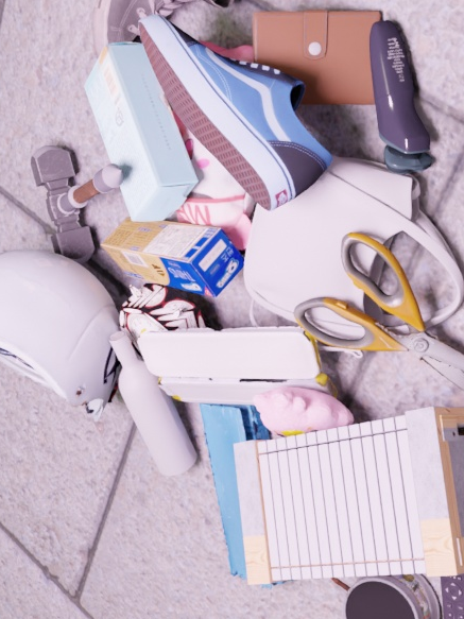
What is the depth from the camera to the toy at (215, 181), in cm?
103.5
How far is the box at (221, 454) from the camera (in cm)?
117.1
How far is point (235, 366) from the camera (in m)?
1.049
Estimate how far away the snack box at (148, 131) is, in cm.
102.2
